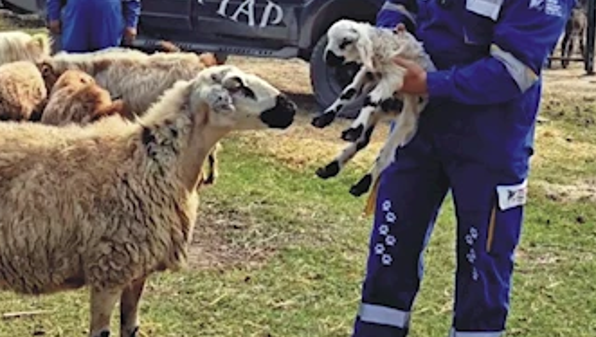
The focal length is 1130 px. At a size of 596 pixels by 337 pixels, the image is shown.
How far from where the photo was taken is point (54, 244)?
15.3 ft

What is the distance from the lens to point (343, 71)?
4.47 meters

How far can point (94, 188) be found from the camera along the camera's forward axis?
477 cm

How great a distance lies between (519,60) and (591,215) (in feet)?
13.2

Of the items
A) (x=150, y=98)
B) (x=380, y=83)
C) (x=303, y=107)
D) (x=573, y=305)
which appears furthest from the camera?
(x=303, y=107)

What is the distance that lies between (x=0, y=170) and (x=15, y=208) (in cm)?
20

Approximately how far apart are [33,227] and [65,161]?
343mm

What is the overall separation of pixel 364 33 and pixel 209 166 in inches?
172

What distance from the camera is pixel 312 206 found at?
316 inches

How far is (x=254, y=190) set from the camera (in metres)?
8.40

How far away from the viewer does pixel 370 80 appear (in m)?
4.31

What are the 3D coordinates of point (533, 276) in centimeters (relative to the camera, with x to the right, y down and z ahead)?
(137, 62, 666)

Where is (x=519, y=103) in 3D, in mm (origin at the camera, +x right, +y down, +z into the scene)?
(875, -257, 4481)

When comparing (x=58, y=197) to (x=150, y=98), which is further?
(x=150, y=98)

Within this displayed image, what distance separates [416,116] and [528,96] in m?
0.45

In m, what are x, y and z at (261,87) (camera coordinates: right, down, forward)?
(-0.16, -0.35, 4.94)

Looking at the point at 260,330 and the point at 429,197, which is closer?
the point at 429,197

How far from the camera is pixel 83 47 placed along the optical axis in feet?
30.3

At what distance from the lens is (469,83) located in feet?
14.0

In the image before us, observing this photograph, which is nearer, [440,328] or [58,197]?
[58,197]

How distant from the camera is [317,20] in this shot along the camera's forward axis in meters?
11.5

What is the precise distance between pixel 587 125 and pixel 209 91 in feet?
24.0

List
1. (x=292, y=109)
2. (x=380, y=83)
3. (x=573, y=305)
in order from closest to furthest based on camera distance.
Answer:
1. (x=380, y=83)
2. (x=292, y=109)
3. (x=573, y=305)
